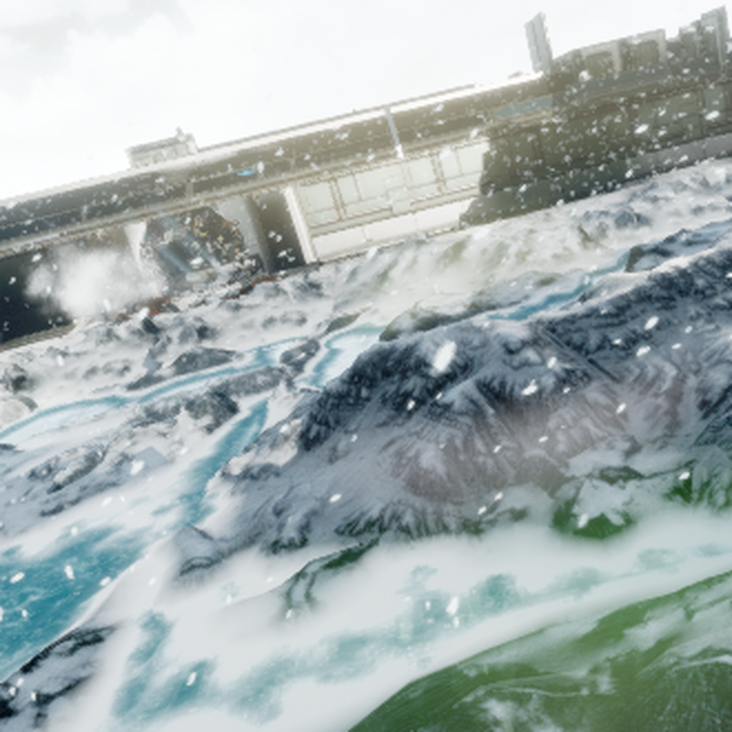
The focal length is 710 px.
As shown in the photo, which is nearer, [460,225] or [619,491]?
[619,491]

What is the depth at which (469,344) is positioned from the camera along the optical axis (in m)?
10.5

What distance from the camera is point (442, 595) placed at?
7.57 m

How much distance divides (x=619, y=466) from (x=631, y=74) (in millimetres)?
20271

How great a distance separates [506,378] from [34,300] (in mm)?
21230

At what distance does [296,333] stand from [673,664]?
1710cm

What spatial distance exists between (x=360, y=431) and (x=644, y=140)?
18846 mm

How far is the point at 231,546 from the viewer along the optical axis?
9626mm

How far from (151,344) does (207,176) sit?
7670 mm

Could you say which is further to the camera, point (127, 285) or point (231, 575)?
point (127, 285)

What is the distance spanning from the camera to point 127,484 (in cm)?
1312

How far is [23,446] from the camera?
694 inches

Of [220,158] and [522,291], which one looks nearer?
[522,291]

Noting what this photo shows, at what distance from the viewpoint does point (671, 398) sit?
335 inches

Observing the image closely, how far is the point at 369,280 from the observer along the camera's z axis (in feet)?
72.0

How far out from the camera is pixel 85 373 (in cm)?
2136

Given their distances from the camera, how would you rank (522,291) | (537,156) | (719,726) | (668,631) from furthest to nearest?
(537,156)
(522,291)
(668,631)
(719,726)

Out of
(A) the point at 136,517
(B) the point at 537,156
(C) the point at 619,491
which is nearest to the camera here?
(C) the point at 619,491

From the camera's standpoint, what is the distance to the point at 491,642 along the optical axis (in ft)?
21.3

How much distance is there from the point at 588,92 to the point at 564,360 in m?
17.4

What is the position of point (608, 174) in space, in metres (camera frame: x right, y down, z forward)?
(8.75, -6.93, 24.18)

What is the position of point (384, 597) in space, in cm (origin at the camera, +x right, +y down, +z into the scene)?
(26, 249, 783)

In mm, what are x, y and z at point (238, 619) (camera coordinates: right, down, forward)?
(-1307, 2757, 8239)
